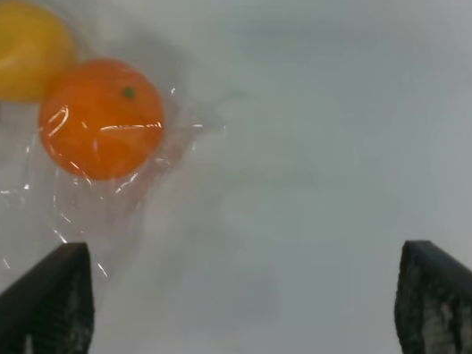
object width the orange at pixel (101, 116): 8 centimetres
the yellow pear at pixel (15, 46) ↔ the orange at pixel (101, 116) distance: 8 centimetres
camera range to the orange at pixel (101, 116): 32 centimetres
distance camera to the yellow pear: 34 centimetres
